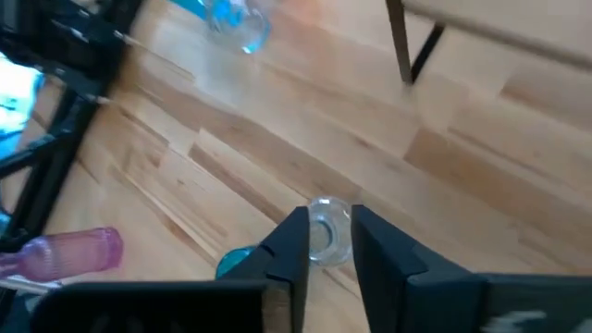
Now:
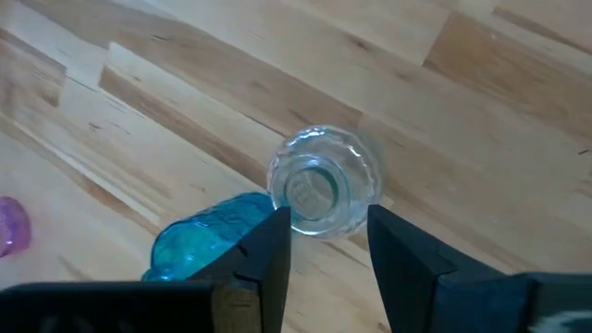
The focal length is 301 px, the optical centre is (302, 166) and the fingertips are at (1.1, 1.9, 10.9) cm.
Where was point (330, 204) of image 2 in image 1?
[327, 243]
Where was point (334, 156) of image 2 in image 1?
[333, 215]
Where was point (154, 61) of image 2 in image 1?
[228, 144]
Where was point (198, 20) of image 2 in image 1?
[260, 120]
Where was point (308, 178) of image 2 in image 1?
[316, 226]
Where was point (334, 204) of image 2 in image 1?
[329, 244]
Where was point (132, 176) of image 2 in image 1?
[201, 219]
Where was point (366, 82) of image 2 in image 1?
[366, 168]
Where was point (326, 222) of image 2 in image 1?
[325, 253]
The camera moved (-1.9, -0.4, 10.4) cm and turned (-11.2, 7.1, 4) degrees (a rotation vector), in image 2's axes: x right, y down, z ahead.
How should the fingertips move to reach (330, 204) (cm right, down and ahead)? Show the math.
Match in image 1: (327, 243)
Lens distortion: small
Corrected for the turn = (327, 243) rotated by (11.2, -7.1, -4) degrees = (292, 182)
Disparity in x = 292 − 330 = -38 px
Pixels from centre = 292 − 302 = -10 px
Depth = (focal length × move right − pixels from centre × move ahead) ÷ disparity = (301 × (-1.9) − (-10) × 10.4) ÷ (-38) = (-571.9 − (-104)) ÷ (-38) = -467.9 ÷ (-38) = 12.3 cm
Right of the camera = (x − centre x) × depth ÷ focal length = (330 − 302) × 12.3 ÷ 301 = 1.1 cm
Down from the camera = (y − centre y) × depth ÷ focal length = (204 − 166) × 12.3 ÷ 301 = 1.6 cm
Offset = (right, down, depth) − fingertips = (1.1, 1.6, 12.3) − (1.1, 1.9, 10.9) = (0.0, -0.3, 1.4) cm
Between the fingers? maybe
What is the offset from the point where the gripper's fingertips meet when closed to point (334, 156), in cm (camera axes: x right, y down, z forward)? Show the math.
Match in image 1: (333, 215)
Lens distortion: small
Corrected for the turn = (333, 215) rotated by (11.2, -7.1, -4) degrees = (297, 155)
Disparity in x = 297 − 334 = -37 px
Pixels from centre = 297 − 302 = -5 px
Depth = (focal length × move right − pixels from centre × move ahead) ÷ disparity = (301 × (-1.9) − (-5) × 10.4) ÷ (-37) = (-571.9 − (-52)) ÷ (-37) = -519.9 ÷ (-37) = 14.1 cm
Right of the camera = (x − centre x) × depth ÷ focal length = (334 − 302) × 14.1 ÷ 301 = 1.5 cm
Down from the camera = (y − centre y) × depth ÷ focal length = (156 − 166) × 14.1 ÷ 301 = -0.5 cm
Offset = (right, down, depth) − fingertips = (1.5, -0.5, 14.1) − (1.1, 1.9, 10.9) = (0.4, -2.4, 3.2) cm
Between the fingers? no
